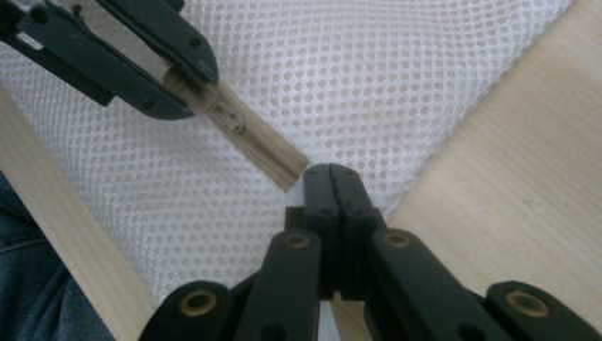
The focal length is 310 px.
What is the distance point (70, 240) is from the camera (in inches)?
4.89

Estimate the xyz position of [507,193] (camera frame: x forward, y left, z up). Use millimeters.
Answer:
(107, -72, -8)

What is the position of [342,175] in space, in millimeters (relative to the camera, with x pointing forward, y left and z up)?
(86, -12, -1)

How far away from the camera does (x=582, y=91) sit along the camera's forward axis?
109 mm

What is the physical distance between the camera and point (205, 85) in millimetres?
96

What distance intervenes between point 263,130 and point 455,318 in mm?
85

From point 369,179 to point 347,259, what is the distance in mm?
41

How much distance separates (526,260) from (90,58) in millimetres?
142

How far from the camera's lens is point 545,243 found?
0.103m

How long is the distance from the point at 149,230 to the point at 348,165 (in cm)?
7.5

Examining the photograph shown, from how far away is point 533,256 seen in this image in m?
0.103

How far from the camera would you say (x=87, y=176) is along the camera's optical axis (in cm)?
11.9

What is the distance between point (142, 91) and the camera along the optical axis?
81 millimetres

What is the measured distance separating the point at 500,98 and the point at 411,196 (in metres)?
0.049

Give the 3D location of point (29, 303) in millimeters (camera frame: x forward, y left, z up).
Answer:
(187, 165, -81)

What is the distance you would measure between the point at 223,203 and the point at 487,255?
0.093 metres

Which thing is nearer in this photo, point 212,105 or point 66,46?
point 66,46

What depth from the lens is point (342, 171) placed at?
88mm

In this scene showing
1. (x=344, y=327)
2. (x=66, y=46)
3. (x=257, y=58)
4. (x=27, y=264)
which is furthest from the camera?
(x=27, y=264)

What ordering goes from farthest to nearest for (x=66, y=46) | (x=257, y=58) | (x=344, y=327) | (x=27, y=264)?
(x=27, y=264) > (x=257, y=58) > (x=344, y=327) > (x=66, y=46)

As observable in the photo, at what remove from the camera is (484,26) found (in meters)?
0.113

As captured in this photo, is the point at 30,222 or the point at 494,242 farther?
the point at 30,222

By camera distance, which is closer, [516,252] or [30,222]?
[516,252]
